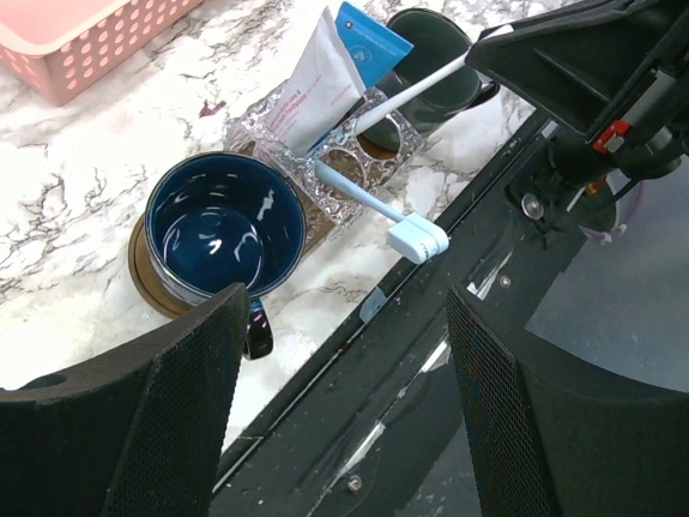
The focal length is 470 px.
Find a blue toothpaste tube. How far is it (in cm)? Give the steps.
Location: (376, 48)
Opposite edges: (338, 14), (391, 68)
Size in the image = √((391 − 338)² + (68 − 14)²) = 76 px
True size ≈ 4.2 cm
Distance from the camera = focal length × true size ÷ size in the image = 470 × 4.2 ÷ 76 = 26.0 cm
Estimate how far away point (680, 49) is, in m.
0.208
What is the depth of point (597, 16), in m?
0.220
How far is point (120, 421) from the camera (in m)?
0.072
